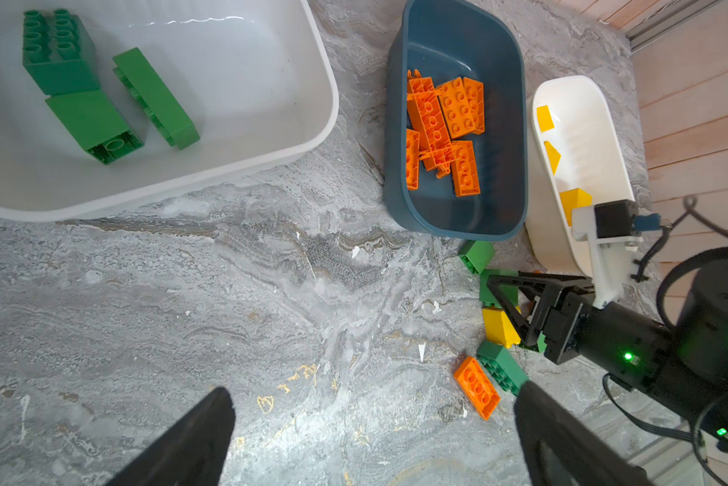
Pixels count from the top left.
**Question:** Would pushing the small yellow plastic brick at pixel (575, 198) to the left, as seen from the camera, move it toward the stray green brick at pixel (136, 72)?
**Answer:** yes

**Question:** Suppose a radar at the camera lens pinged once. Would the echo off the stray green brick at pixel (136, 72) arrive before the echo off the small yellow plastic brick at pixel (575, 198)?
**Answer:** yes

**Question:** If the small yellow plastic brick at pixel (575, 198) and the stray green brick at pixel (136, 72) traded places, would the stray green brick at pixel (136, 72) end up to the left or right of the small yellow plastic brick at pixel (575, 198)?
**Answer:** right

